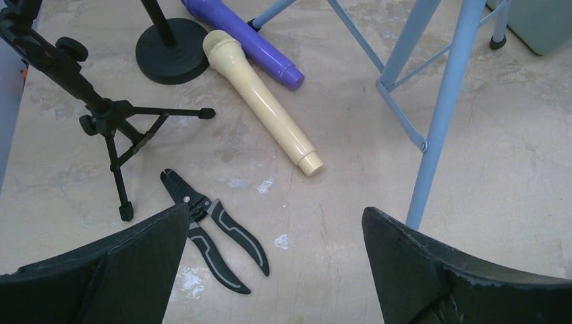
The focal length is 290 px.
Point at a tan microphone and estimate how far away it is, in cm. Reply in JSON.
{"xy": [221, 46], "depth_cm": 37.8}
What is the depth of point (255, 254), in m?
0.322
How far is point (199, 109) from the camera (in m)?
0.396
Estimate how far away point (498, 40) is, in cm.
40.9
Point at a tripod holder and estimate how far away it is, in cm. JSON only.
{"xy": [54, 60], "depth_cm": 21.9}
